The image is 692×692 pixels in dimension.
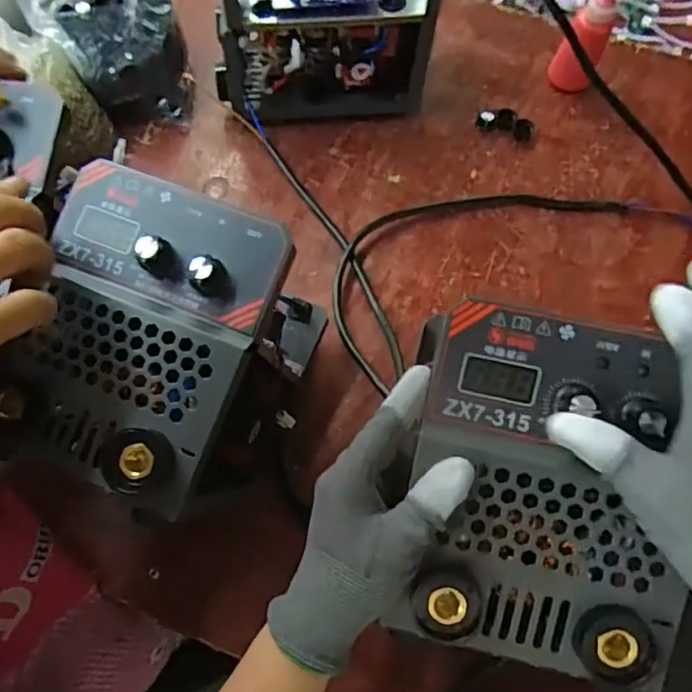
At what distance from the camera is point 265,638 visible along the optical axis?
0.320m

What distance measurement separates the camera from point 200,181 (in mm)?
701

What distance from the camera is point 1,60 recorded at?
0.413 m

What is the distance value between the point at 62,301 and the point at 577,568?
33.6 cm

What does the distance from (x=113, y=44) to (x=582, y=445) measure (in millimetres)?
661

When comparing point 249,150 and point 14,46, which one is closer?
point 14,46

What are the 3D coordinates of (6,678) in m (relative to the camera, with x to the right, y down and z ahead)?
(-0.264, 0.259, 0.434)

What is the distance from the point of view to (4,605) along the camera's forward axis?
430mm

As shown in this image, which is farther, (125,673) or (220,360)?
(125,673)

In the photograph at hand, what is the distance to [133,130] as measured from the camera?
2.311 feet

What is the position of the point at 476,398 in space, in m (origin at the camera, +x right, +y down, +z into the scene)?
(0.071, 0.030, 0.338)

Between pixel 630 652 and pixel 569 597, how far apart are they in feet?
0.121

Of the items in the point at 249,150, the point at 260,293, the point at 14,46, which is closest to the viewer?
the point at 260,293

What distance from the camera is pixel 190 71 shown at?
2.438ft

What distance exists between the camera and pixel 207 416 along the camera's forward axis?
347mm

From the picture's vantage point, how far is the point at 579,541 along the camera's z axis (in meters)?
0.327

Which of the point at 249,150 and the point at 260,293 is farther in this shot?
the point at 249,150

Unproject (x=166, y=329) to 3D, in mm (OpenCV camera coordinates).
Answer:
(-109, -9, 358)

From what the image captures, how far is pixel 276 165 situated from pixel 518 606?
0.524 meters

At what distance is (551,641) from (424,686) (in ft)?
0.648

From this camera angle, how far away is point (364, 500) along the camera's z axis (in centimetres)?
31.8

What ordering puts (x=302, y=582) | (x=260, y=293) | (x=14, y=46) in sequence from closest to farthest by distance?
(x=302, y=582), (x=260, y=293), (x=14, y=46)

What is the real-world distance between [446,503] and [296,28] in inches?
21.48
